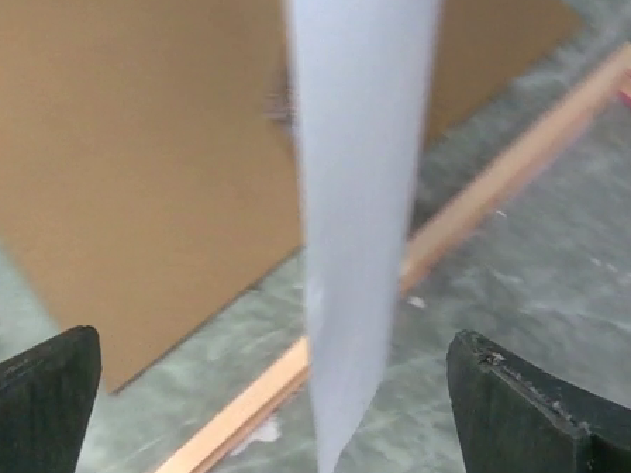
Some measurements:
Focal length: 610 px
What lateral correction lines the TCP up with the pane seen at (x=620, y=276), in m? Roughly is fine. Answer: 0.22 metres right to line up with the pane seen at (x=620, y=276).
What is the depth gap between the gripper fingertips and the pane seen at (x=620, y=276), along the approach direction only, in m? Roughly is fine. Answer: Around 0.17 metres to go.
